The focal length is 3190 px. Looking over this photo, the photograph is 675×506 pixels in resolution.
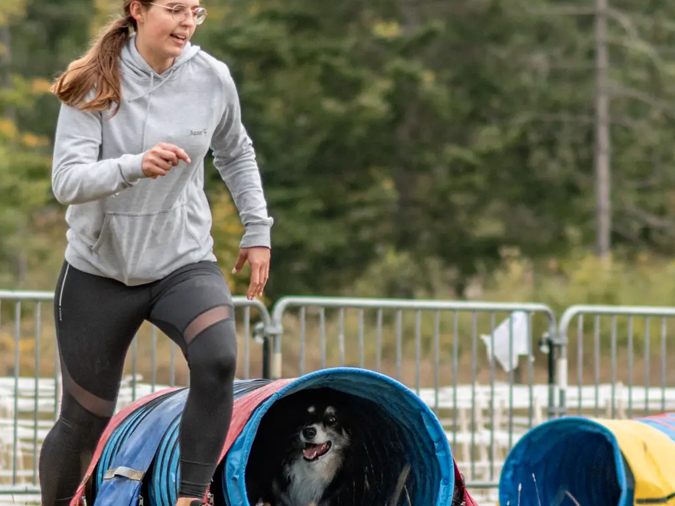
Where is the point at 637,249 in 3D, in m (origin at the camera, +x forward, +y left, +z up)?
(73.63, -6.93, 0.08)

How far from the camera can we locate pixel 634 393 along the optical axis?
27.0 m

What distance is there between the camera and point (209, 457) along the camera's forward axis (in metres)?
10.1

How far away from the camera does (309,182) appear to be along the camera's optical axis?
232 feet

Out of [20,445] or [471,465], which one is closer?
[471,465]

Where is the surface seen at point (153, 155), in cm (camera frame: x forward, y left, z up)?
(950, 55, 29)

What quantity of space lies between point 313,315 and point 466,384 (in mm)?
18839

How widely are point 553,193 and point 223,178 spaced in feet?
200

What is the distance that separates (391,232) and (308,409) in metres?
58.6

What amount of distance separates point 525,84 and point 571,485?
5247 centimetres

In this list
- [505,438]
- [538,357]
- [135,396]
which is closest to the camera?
[135,396]

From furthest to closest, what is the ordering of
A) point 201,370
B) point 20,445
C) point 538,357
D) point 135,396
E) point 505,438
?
point 538,357 → point 20,445 → point 505,438 → point 135,396 → point 201,370

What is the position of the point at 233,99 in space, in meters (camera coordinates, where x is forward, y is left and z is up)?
(10.83, 0.35, 0.52)

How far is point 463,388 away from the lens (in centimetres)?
2412

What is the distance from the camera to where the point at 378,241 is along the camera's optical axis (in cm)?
7047

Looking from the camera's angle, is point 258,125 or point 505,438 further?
point 258,125

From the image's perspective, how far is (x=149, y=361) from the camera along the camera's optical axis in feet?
104

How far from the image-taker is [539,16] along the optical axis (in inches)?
2759

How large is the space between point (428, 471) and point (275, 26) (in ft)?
185

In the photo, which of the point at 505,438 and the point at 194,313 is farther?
the point at 505,438

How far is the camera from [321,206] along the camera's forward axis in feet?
225

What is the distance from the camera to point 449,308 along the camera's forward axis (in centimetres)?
1979

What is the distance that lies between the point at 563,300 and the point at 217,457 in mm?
45603
